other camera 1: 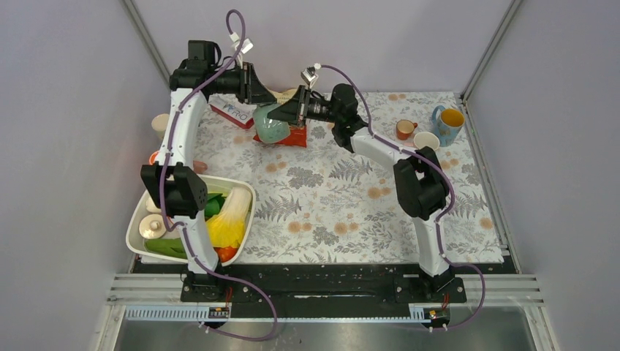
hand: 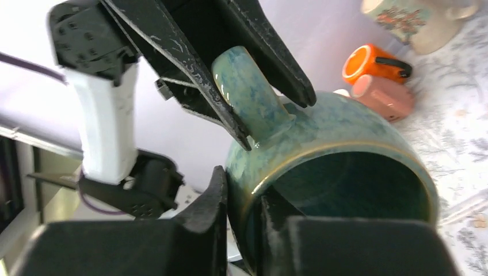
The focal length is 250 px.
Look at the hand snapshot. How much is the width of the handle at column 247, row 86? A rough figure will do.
18 mm
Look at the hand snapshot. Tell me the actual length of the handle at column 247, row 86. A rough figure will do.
40 mm
